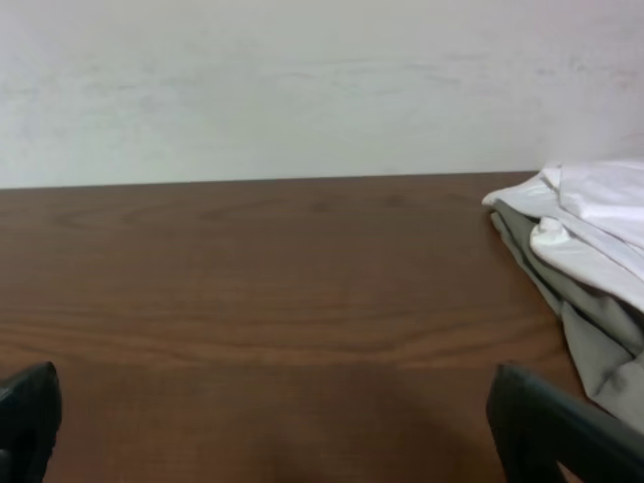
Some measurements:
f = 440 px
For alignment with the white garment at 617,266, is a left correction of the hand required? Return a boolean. False
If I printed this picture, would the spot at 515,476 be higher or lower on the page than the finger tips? In the picture, the spot at 515,476 appears lower than the finger tips.
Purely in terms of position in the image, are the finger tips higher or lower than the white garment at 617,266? In the image, the finger tips appear lower than the white garment at 617,266.
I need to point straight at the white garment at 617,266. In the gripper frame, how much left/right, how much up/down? The alignment correction needed for the white garment at 617,266 in gripper coordinates is 256 mm to the right and 80 mm down.
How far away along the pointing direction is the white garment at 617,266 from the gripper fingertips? Only counting the approach direction, the white garment at 617,266 is forward of the fingertip plane by 214 mm.
